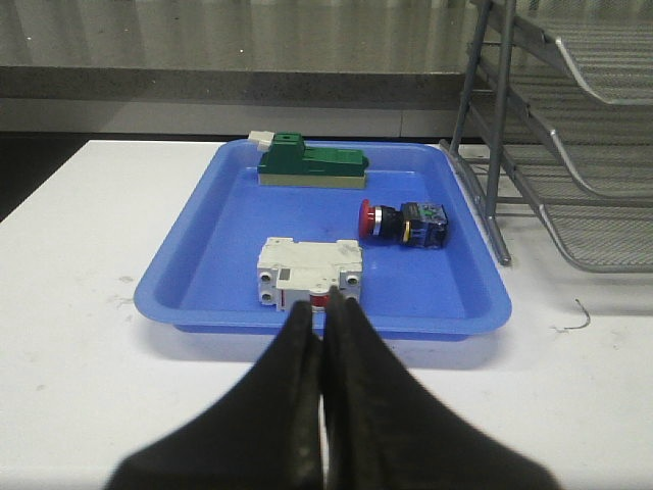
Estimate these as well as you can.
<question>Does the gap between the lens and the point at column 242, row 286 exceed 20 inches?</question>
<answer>no</answer>
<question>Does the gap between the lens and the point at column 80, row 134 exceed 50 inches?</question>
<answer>no</answer>
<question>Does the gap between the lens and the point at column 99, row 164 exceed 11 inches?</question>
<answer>yes</answer>
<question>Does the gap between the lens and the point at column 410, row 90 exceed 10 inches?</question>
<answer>yes</answer>
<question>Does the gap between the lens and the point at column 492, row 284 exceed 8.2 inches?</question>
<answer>yes</answer>
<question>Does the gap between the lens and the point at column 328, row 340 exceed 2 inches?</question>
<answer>yes</answer>
